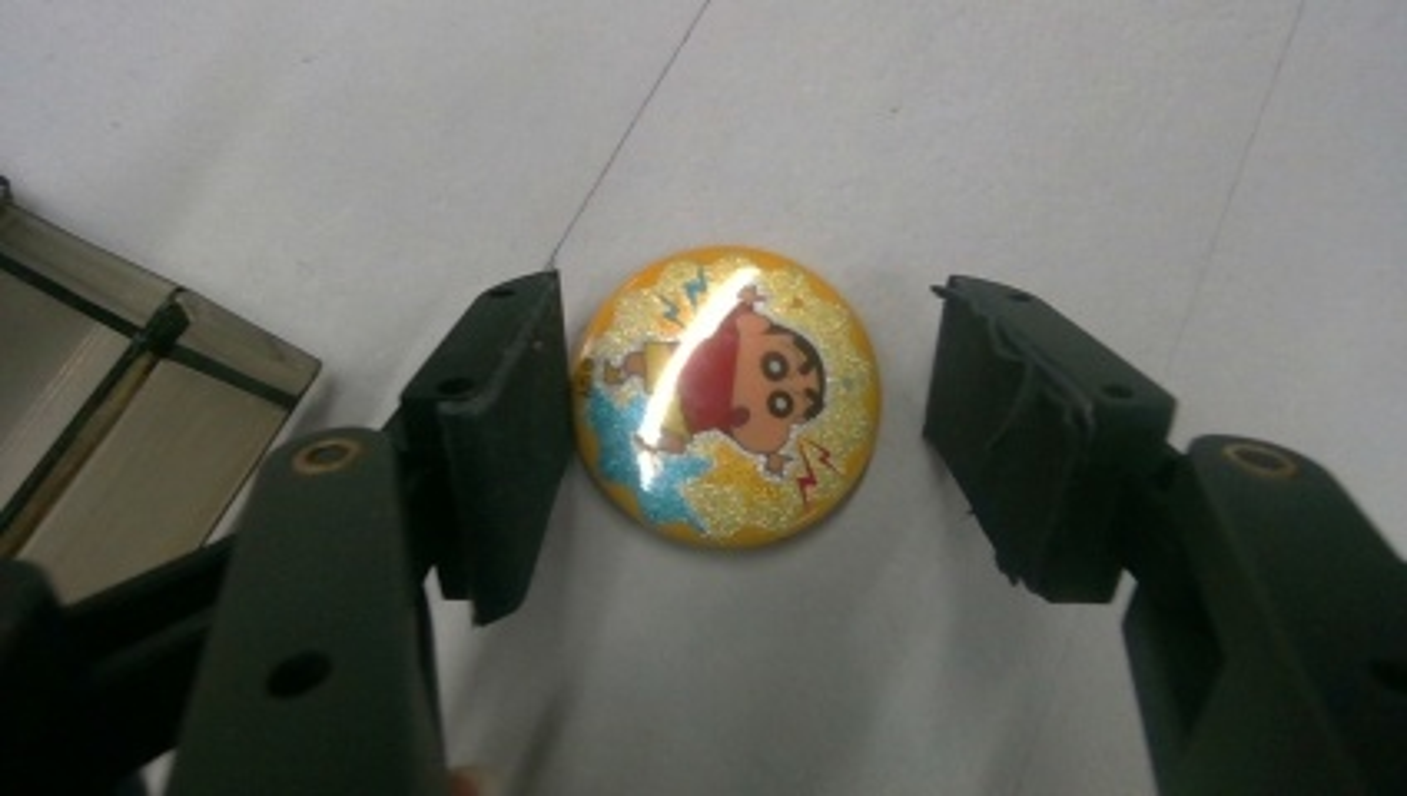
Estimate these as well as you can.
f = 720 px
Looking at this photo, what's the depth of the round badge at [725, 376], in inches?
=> 4.0 inches.
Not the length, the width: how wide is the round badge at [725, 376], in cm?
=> 4.3 centimetres.
